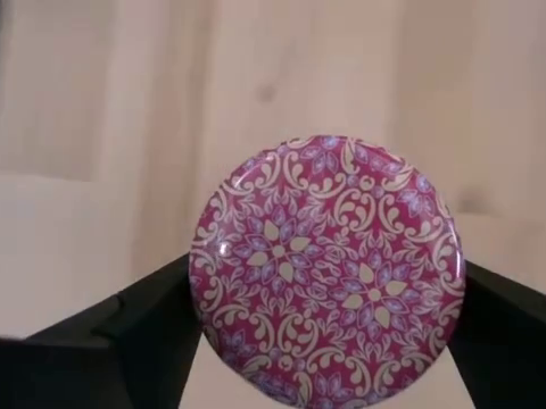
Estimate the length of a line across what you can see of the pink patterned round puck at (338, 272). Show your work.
Actual span ≈ 5.9 cm
Edge pixels: (190, 272), (463, 272)
Span in pixels = 463 − 190 = 273 px
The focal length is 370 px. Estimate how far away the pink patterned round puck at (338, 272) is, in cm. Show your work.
Distance = focal length × actual span ÷ span in pixels = 370 × 5.9 ÷ 273 = 8.0 cm
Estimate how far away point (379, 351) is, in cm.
7.7
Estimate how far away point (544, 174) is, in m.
0.203
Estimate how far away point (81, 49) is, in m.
0.166
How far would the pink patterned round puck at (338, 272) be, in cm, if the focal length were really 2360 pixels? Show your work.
Distance = focal length × actual span ÷ span in pixels = 2360 × 5.9 ÷ 273 = 51.0 cm
